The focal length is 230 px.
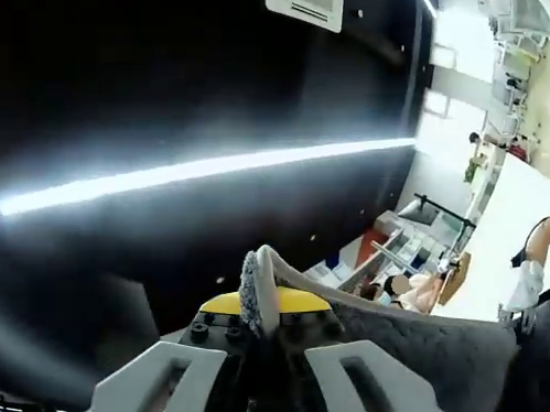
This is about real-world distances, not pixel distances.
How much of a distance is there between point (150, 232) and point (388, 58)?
380.1 centimetres

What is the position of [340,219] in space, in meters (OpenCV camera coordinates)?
(1.102, 0.243, 3.849)

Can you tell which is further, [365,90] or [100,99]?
[365,90]

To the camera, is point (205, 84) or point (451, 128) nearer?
point (205, 84)

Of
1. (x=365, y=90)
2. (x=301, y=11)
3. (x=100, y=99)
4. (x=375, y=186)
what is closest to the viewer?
(x=100, y=99)

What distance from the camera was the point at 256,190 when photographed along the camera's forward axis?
2362 mm

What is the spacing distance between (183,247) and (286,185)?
4.236 feet

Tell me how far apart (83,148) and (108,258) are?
1018 millimetres

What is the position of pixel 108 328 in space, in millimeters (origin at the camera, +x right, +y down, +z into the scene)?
(-327, 259, 332)

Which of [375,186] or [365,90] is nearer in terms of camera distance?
[365,90]

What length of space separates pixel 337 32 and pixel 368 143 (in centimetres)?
180.8

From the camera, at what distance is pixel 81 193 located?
1.235 m

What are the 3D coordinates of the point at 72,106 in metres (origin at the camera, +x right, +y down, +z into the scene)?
(-1.286, -0.604, 0.951)

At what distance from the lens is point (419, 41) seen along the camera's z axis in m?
3.021

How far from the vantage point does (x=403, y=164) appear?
4.703 metres

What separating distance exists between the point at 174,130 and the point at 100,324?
59.01 inches

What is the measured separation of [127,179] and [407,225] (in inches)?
200.74

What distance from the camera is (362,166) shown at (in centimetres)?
349.9

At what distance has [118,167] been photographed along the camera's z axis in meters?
1.380

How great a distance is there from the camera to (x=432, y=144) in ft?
14.432

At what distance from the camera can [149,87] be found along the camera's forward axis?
4.091 feet

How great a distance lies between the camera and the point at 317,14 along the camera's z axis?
1.518 meters

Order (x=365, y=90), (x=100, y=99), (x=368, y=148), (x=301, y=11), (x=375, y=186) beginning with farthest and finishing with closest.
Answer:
(x=375, y=186) → (x=368, y=148) → (x=365, y=90) → (x=301, y=11) → (x=100, y=99)
